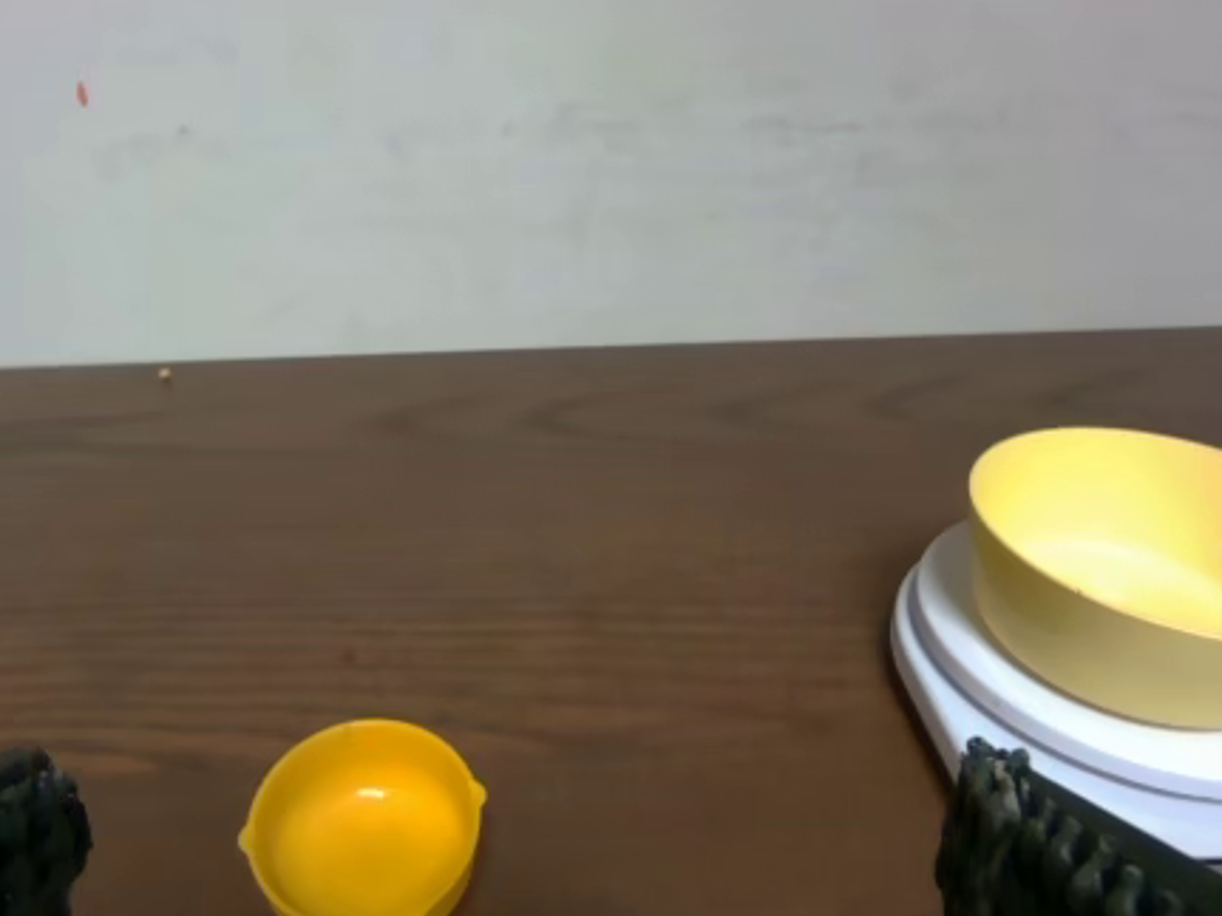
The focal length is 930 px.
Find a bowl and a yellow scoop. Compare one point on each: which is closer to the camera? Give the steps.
Bowl: at (1183, 582), depth ≈ 32.3 cm
Yellow scoop: at (364, 815), depth ≈ 28.2 cm
Compare the depths: 28.2 < 32.3
Answer: yellow scoop
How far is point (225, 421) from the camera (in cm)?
52.4
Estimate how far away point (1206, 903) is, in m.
0.07
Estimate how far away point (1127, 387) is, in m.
0.56
